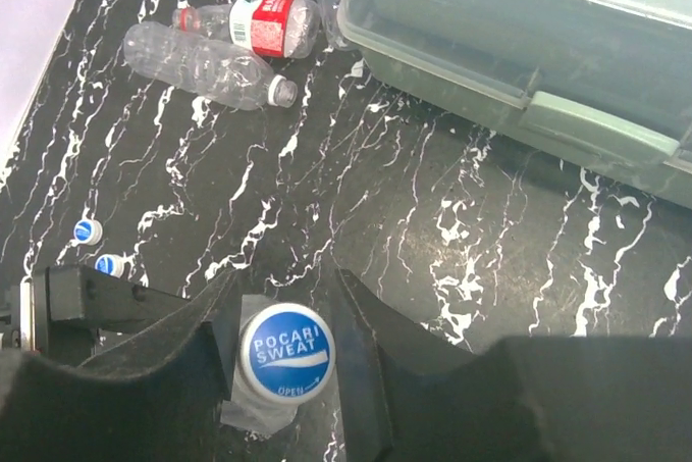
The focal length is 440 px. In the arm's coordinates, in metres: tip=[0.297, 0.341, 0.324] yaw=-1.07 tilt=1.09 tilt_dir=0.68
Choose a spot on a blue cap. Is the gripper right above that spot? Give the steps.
Blue cap: at (286, 342)
Going straight down, the gripper lands at: (384, 296)
Offset right in the image ≈ 0.008 m, after correcting for the viewing angle (in raw pixels, the point is left of the landing spot)
Offset up in the image ≈ -0.019 m
Image right, in the arm's axes = (cos(yaw), sin(yaw)) = (cos(-1.07), sin(-1.07)) = (0.480, -0.877)
Image up, in the arm's axes = (-sin(yaw), cos(yaw)) = (0.877, 0.480)
Move = offset right · image right + offset up · image up = 0.008 · (0.480, -0.877) + (-0.019) · (0.877, 0.480) = (-0.013, -0.016) m
New position = tip + move = (0.297, 0.341) + (-0.013, -0.016) = (0.284, 0.325) m
Length of the move = √((-0.013)² + (-0.016)²) = 0.021 m
Lined up (within 0.02 m)? 0.021 ≥ 0.02, so no
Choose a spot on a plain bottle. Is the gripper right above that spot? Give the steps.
Plain bottle: at (206, 20)
Going straight down, the gripper lands at: (384, 296)
Offset right in the image ≈ -0.175 m
Offset up in the image ≈ 0.302 m
Image right, in the arm's axes = (cos(yaw), sin(yaw)) = (cos(-1.07), sin(-1.07)) = (0.480, -0.877)
Image up, in the arm's axes = (-sin(yaw), cos(yaw)) = (0.877, 0.480)
Move = offset right · image right + offset up · image up = -0.175 · (0.480, -0.877) + 0.302 · (0.877, 0.480) = (0.181, 0.298) m
New position = tip + move = (0.297, 0.341) + (0.181, 0.298) = (0.478, 0.639) m
Length of the move = √(0.181² + 0.298²) = 0.349 m
Lined up (within 0.02 m)? 0.349 ≥ 0.02, so no
